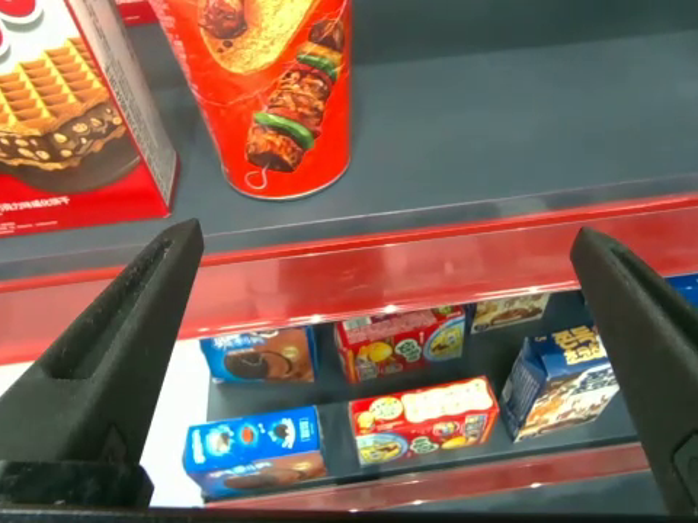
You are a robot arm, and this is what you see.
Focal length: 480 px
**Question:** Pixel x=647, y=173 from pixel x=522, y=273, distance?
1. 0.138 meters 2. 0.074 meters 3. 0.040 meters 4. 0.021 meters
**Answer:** 2. 0.074 meters

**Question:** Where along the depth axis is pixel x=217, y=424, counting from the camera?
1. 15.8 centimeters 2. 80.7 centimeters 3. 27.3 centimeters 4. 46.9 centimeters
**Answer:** 4. 46.9 centimeters

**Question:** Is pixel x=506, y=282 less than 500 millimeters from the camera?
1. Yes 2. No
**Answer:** 1. Yes

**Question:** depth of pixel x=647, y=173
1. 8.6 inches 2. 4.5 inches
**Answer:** 1. 8.6 inches

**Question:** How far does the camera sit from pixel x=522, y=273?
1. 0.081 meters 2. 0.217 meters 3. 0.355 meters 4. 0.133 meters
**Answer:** 2. 0.217 meters

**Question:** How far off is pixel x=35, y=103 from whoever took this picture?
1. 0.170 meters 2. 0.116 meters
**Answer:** 1. 0.170 meters

